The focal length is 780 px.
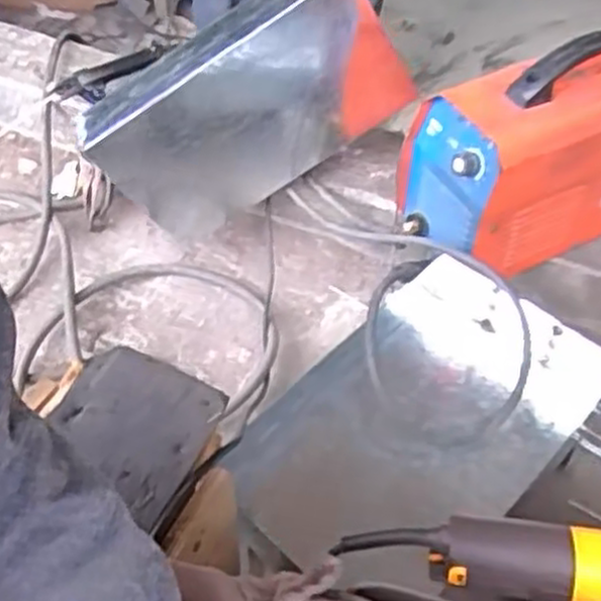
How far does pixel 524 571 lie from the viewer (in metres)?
0.602

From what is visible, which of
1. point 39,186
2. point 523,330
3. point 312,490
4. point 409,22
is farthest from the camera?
point 409,22

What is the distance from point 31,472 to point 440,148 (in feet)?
2.174

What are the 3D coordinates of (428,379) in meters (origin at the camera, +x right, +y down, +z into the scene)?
(0.136, 0.083, 0.855)

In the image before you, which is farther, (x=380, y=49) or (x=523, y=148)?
(x=380, y=49)

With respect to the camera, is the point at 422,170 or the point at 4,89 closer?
the point at 422,170

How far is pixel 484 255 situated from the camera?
86.6 cm

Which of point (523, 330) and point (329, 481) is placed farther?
point (523, 330)

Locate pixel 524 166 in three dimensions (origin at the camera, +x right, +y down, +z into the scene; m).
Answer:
(0.224, -0.136, 0.793)

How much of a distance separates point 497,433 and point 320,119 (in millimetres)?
512

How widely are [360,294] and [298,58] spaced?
331mm

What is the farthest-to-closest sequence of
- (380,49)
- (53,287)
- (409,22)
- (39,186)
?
(409,22) → (39,186) → (53,287) → (380,49)

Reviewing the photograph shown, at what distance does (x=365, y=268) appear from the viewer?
108.6cm

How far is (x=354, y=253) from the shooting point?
1.092 m

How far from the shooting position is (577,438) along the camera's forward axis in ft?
2.892

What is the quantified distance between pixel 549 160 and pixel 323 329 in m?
0.357

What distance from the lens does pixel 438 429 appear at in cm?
80.8

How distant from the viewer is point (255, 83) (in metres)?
1.105

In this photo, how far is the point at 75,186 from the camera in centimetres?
115.4

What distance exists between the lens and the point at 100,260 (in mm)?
1102

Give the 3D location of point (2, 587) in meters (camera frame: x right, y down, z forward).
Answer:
(-0.103, 0.098, 0.267)

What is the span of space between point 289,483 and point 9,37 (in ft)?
2.982

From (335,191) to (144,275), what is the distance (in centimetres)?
28.7
